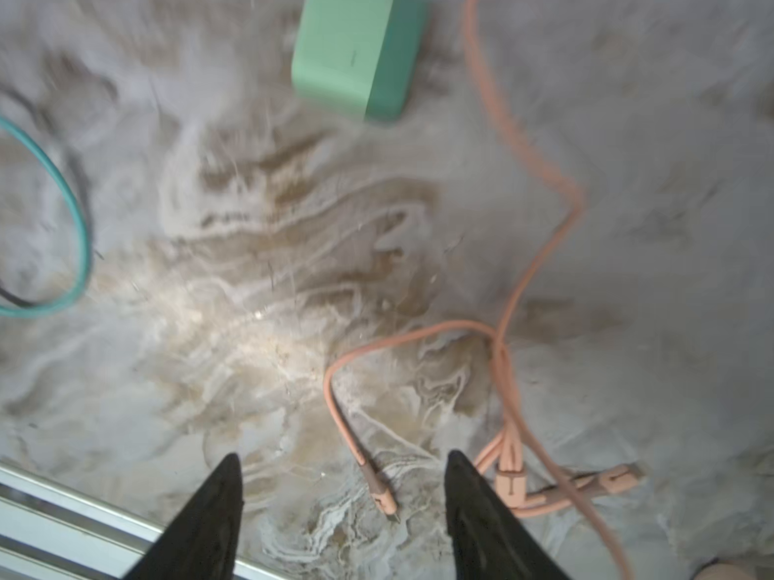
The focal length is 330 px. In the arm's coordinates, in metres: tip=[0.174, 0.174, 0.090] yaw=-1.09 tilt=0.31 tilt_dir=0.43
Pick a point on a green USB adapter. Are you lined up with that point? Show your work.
Green USB adapter: at (352, 50)
Where the gripper would land: (346, 362)
Offset right in the image ≈ 0.001 m
Offset up in the image ≈ 0.126 m
Image right, in the arm's axes = (cos(yaw), sin(yaw)) = (cos(-1.09), sin(-1.09)) = (0.462, -0.887)
Image up, in the arm's axes = (-sin(yaw), cos(yaw)) = (0.887, 0.462)
Move = offset right × image right + offset up × image up = 0.001 × (0.462, -0.887) + 0.126 × (0.887, 0.462) = (0.112, 0.057) m
Goal = tip + move = (0.174, 0.174) + (0.112, 0.057) = (0.286, 0.231) m
Distance to move = √(0.112² + 0.057²) = 0.126 m
Lined up (within 0.02 m)? 0.126 ≥ 0.02, so no
